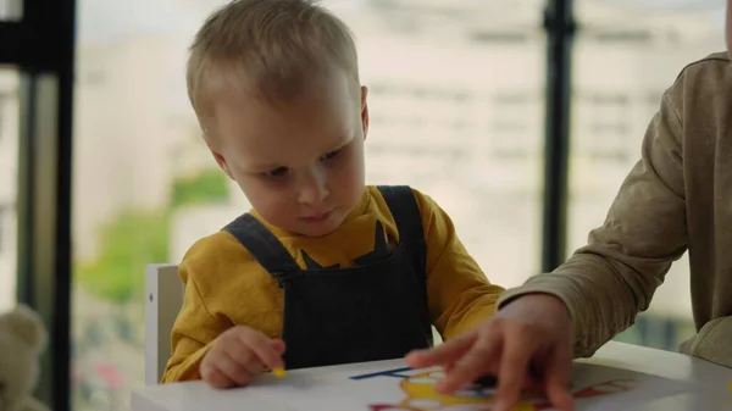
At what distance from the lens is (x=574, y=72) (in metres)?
2.64

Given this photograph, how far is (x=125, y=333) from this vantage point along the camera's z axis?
6.73 feet

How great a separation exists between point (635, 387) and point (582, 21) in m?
2.18

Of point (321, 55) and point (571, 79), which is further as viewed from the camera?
point (571, 79)

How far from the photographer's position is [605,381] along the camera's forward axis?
604mm

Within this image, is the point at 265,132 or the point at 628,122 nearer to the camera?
the point at 265,132

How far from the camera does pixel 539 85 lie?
2.65 metres

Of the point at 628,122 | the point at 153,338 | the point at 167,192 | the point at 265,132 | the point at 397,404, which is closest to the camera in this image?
the point at 397,404

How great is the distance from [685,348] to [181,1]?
1594 millimetres

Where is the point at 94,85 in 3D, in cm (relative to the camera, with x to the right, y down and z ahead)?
(-62, -27, 201)

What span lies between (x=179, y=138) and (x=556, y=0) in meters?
1.20

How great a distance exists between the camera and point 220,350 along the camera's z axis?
64 centimetres

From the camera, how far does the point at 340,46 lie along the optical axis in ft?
2.78

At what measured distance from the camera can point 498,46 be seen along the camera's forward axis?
261 cm

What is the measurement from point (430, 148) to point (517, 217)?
0.37 meters

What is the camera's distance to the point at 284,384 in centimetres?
60

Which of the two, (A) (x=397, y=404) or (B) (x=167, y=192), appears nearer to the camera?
(A) (x=397, y=404)

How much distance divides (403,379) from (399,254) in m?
0.31

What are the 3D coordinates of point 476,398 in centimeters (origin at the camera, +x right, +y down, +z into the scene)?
(7, 12, 55)

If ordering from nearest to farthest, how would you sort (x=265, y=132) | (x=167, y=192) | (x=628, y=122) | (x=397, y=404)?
(x=397, y=404)
(x=265, y=132)
(x=167, y=192)
(x=628, y=122)

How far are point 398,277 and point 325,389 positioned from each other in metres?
0.33

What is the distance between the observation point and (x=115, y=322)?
2.05m

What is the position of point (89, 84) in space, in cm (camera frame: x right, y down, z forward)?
(-63, -28, 200)
